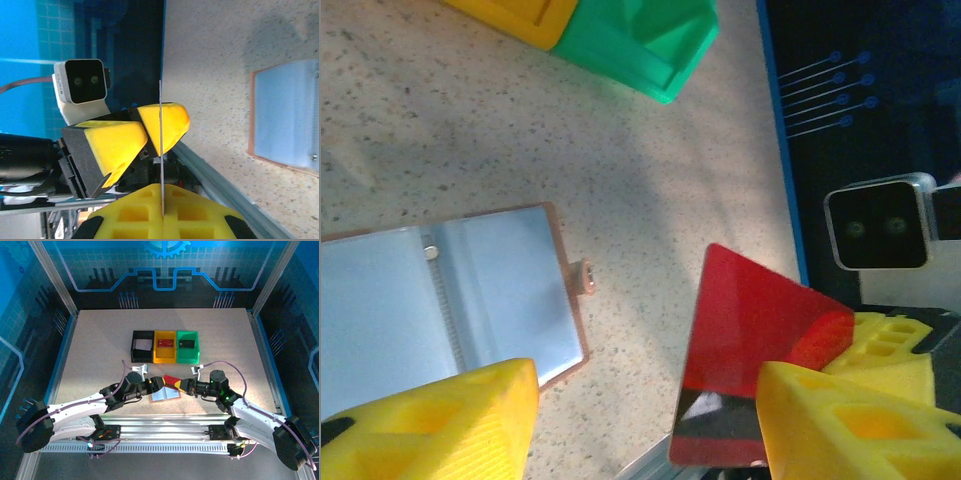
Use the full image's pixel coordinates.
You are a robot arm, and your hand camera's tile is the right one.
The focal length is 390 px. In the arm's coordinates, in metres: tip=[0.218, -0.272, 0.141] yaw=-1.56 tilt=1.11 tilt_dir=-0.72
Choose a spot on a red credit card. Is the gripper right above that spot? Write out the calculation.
Red credit card: pixel (751, 341)
Going straight down, the gripper lands at: (417, 362)
Offset right in the picture ≈ 0.030 m
Offset up in the picture ≈ 0.010 m
Picture right, in the arm's axes = (cos(yaw), sin(yaw)) = (cos(-1.56), sin(-1.56)) = (0.011, -1.000)
Picture up, in the arm's axes = (-sin(yaw), cos(yaw)) = (1.000, 0.011)
Move = offset right * picture right + offset up * picture up = 0.030 * (0.011, -1.000) + 0.010 * (1.000, 0.011) = (0.010, -0.030) m
Goal = tip + move = (0.218, -0.272) + (0.010, -0.030) = (0.228, -0.302) m
Distance to move = sqrt(0.010^2 + (-0.030)^2) = 0.032 m
Lined up (within 0.02 m)? 0.032 >= 0.02, so no
